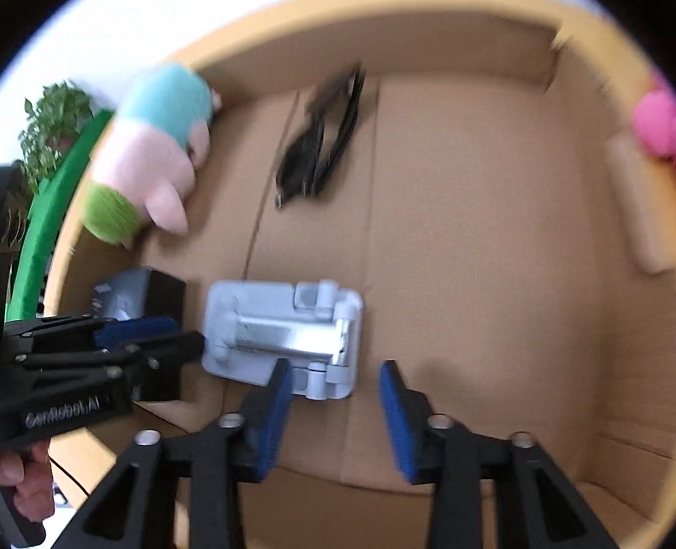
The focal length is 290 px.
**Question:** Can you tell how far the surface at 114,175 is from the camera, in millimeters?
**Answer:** 161 millimetres.

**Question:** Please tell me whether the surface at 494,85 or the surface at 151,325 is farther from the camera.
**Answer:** The surface at 494,85.

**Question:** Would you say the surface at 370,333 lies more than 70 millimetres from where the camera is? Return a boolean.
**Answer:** True

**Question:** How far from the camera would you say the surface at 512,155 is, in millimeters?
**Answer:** 159 millimetres.

